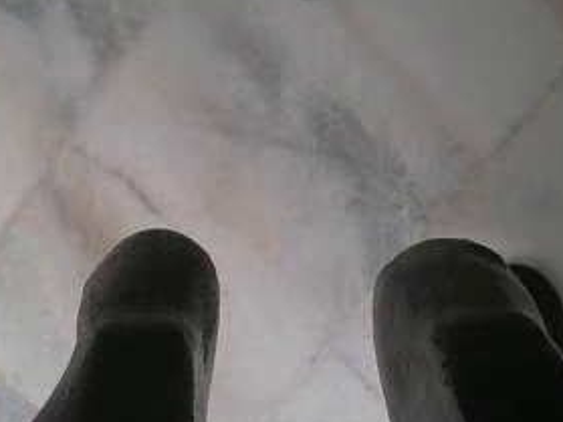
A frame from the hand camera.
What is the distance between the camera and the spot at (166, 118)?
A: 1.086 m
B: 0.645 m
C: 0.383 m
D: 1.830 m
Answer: B: 0.645 m
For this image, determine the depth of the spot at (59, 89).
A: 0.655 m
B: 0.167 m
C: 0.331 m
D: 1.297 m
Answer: A: 0.655 m
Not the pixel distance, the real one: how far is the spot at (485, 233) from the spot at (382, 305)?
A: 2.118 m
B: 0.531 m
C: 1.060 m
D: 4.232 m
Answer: B: 0.531 m
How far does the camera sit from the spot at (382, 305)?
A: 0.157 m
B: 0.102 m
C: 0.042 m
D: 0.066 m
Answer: B: 0.102 m
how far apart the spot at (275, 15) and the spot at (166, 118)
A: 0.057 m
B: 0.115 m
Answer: B: 0.115 m
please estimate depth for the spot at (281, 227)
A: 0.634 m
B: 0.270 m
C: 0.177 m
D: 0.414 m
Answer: A: 0.634 m
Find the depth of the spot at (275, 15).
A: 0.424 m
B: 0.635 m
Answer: B: 0.635 m
